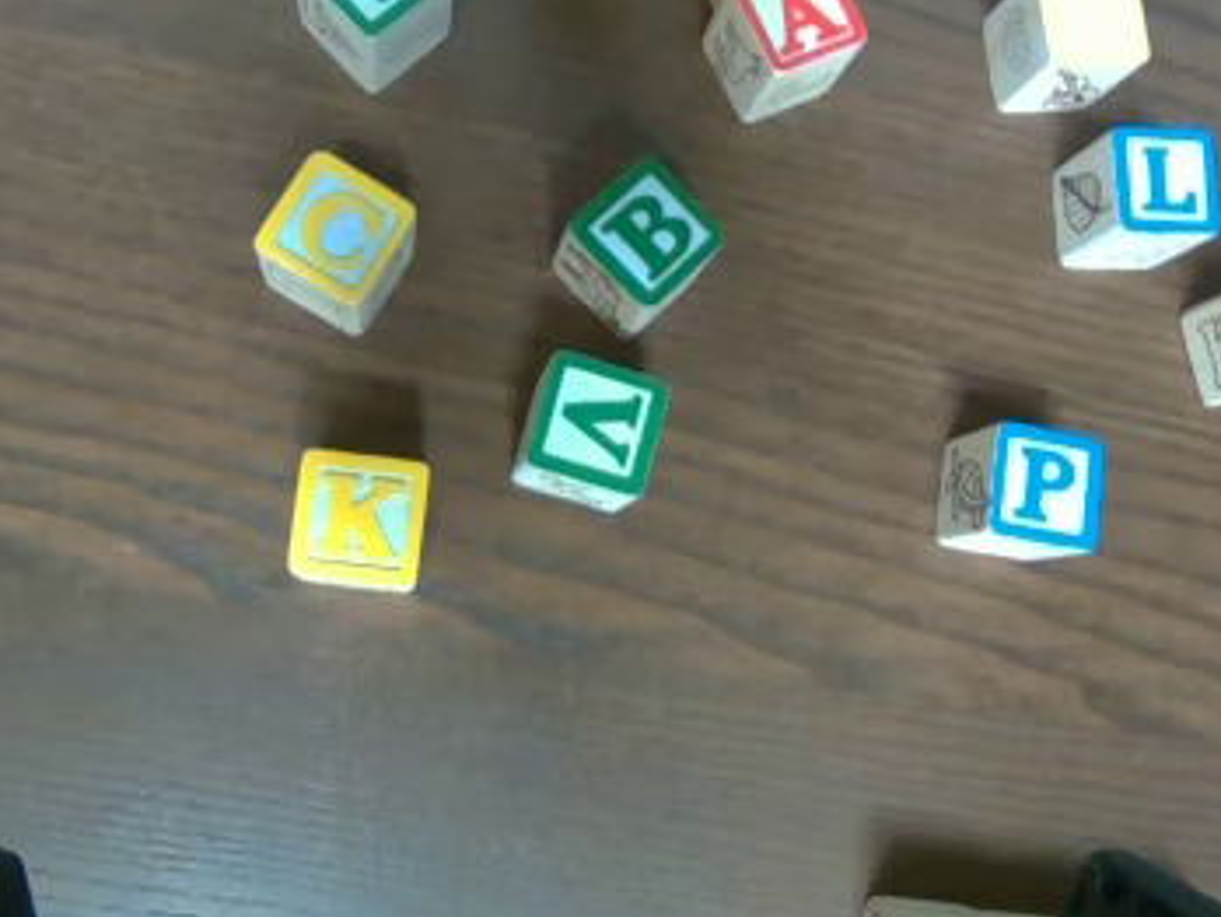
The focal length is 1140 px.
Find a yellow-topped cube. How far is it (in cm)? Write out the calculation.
Pixel: (365, 495)
Edge pixels: (351, 587), (367, 455)
Apparent size = √((367 − 351)² + (587 − 455)²) = 133 px
Actual size ≈ 3.1 cm
Depth = focal length × actual size ÷ apparent size = 1140 × 3.1 ÷ 133 = 26.6 cm
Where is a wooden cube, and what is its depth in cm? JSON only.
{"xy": [1065, 26], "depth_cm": 30.8}
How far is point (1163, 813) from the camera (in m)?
0.317
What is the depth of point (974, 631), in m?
0.316
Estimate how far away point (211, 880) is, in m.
0.283
